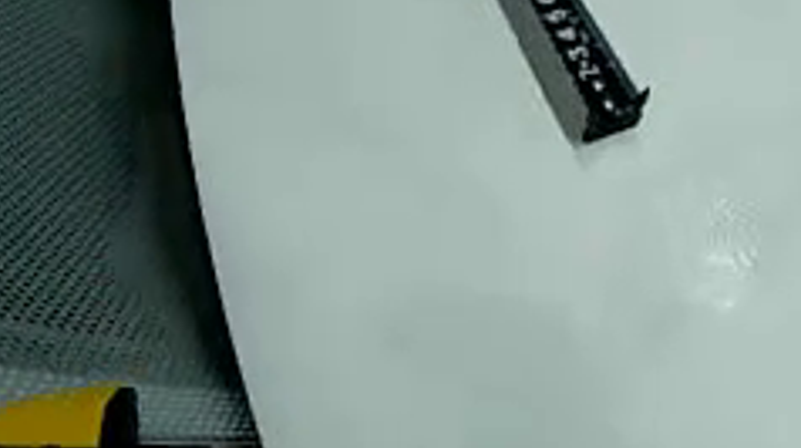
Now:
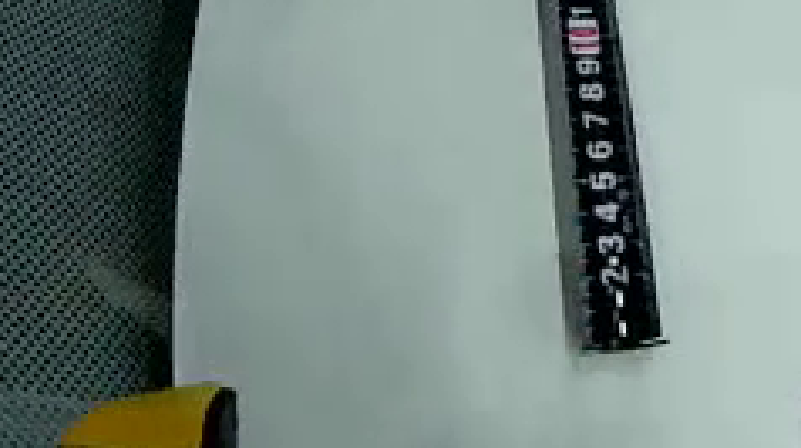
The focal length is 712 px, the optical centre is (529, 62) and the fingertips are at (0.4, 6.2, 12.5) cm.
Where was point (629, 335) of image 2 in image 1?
[616, 109]
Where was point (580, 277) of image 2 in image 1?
[564, 80]
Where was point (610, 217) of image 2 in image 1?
[570, 36]
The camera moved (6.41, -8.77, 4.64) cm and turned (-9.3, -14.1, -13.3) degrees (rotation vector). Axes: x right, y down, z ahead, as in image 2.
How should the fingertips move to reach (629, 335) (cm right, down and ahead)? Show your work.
Match in image 1: (616, 109)
Lens distortion: significant, but it mostly cancels in the depth
Corrected for the turn = (616, 109) rotated by (9.3, 14.1, 13.3) degrees = (801, 34)
Shift in y = 34 − 335 = -301 px
Pixels from centre = 34 − 62 = -28 px
Depth = (focal length × move down − pixels from centre × move ahead) ÷ shift = (712 × (-8.77) − (-28) × 4.64) ÷ (-301) = (-6244.24 − (-129.92)) ÷ (-301) = -6114.32 ÷ (-301) = 20.3 cm
Right of the camera ≈ 3.0 cm
Down from the camera ≈ 8.3 cm
Offset = (right, down, depth) − fingertips = (3.0, 8.3, 20.3) − (0.4, 6.2, 12.5) = (2.6, 2.1, 7.8) cm
Between the fingers? no
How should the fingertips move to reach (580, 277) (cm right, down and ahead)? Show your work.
Match in image 1: (564, 80)
Lens distortion: small
Corrected for the turn = (564, 80) rotated by (9.3, 14.1, 13.3) degrees = (754, -8)
Shift in y = -8 − 277 = -285 px
Pixels from centre = -8 − 62 = -70 px
Depth = (focal length × move down − pixels from centre × move ahead) ÷ shift = (712 × (-8.77) − (-70) × 4.64) ÷ (-285) = (-6244.24 − (-324.8)) ÷ (-285) = -5919.44 ÷ (-285) = 20.8 cm
Right of the camera ≈ 1.5 cm
Down from the camera ≈ 6.5 cm
Offset = (right, down, depth) − fingertips = (1.5, 6.5, 20.8) − (0.4, 6.2, 12.5) = (1.1, 0.3, 8.3) cm
Between the fingers? no
